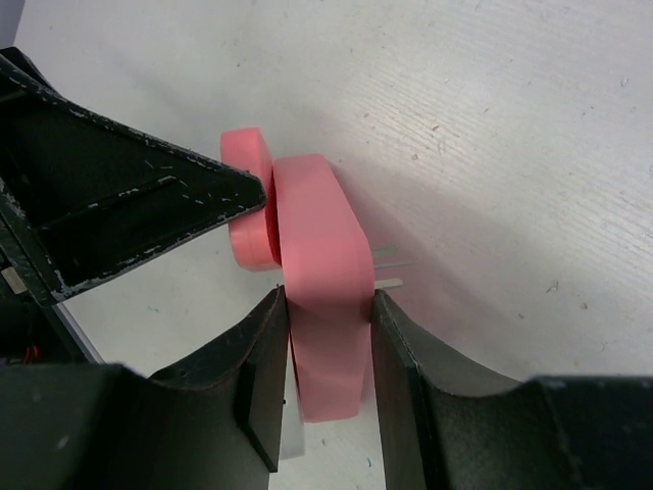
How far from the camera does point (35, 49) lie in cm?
45.8

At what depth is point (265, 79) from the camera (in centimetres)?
28.0

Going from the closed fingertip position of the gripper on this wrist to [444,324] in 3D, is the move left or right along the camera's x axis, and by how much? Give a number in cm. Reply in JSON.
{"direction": "right", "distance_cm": 5.9}

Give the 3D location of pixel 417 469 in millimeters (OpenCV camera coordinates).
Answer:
(14, 38, 69)

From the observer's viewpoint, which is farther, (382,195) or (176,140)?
(176,140)

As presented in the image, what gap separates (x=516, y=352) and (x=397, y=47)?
0.179 meters

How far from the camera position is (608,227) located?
0.580 ft

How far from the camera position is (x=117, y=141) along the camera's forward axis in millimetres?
136

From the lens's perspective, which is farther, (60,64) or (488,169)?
(60,64)

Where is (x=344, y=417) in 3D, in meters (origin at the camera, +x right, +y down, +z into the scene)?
(0.005, 0.084, 0.203)

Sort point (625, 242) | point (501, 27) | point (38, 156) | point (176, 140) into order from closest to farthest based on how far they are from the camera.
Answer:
point (38, 156)
point (625, 242)
point (501, 27)
point (176, 140)

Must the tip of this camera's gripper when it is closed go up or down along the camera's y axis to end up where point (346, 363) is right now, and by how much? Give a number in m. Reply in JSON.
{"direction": "down", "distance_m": 0.028}

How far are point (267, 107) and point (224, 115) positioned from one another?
41mm

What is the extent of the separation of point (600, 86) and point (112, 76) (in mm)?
395

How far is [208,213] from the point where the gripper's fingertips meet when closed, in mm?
58

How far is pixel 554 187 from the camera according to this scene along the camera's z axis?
0.617 feet

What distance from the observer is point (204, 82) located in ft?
1.021

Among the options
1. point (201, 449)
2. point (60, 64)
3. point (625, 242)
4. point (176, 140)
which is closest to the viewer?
point (201, 449)

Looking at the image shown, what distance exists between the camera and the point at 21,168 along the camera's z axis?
12.6 centimetres

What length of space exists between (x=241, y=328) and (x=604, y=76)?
0.192 m

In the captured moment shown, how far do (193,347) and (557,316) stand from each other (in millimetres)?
250

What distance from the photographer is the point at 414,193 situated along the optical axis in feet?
0.730

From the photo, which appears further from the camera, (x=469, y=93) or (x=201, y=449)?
(x=469, y=93)

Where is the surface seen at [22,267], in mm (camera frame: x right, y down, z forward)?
(-95, 5, 121)

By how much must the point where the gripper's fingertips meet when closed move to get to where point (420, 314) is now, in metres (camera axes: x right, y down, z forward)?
(0.048, 0.017, 0.069)

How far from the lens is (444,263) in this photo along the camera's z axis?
0.700 feet

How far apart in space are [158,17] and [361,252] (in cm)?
33.1
